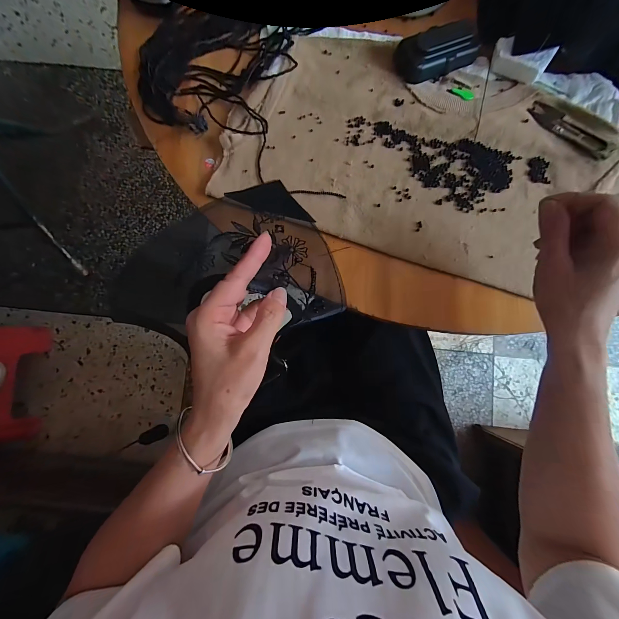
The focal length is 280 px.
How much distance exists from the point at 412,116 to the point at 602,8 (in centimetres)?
21.3

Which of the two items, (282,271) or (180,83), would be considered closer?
(282,271)

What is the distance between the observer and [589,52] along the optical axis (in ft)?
1.098

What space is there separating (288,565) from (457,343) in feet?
3.336

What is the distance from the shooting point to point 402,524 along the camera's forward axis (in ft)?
0.792

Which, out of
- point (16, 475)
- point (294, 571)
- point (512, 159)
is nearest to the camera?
point (294, 571)

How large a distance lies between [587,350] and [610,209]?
4.30 inches

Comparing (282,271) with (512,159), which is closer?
(282,271)

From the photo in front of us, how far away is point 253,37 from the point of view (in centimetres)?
37.6

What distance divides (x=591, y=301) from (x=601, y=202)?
7.7 centimetres

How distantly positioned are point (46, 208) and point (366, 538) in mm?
1427

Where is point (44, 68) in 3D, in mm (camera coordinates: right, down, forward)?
(-1090, -990, 1163)

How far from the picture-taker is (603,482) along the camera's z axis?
0.797 feet

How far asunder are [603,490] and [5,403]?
4.623 feet

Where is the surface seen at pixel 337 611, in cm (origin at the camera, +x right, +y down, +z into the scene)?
(1.6, 17.4, 16.4)

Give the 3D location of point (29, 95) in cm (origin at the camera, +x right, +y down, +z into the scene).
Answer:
(-109.6, -83.9, 110.9)

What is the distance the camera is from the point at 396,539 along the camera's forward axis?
222 mm

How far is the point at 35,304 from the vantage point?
1.141 m

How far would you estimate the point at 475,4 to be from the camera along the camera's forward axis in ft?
1.227

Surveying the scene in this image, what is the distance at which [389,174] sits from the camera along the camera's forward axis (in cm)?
34.4

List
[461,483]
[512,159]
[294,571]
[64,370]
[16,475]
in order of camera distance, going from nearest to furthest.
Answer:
[294,571] < [512,159] < [461,483] < [16,475] < [64,370]

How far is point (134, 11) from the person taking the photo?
0.379 meters
